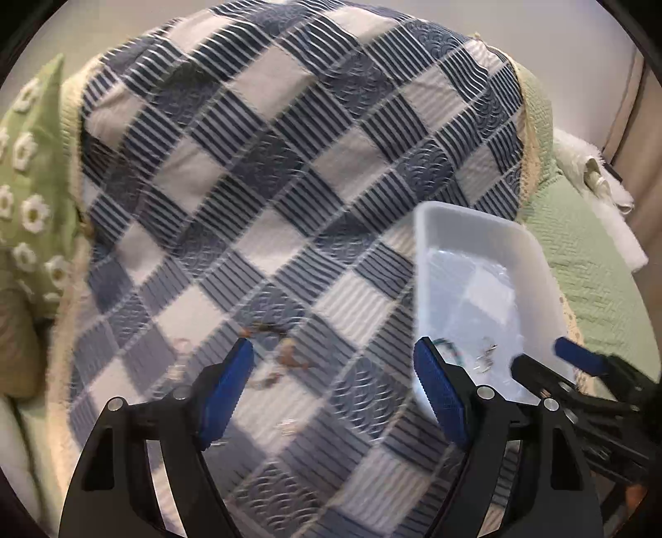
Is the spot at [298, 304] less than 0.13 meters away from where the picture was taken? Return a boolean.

False

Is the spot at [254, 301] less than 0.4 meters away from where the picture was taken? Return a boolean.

True

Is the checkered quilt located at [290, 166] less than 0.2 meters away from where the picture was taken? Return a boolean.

False

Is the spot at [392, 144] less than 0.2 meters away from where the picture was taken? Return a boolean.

False

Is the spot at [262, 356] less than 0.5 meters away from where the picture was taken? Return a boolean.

True

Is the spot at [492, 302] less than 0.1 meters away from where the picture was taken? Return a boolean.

False

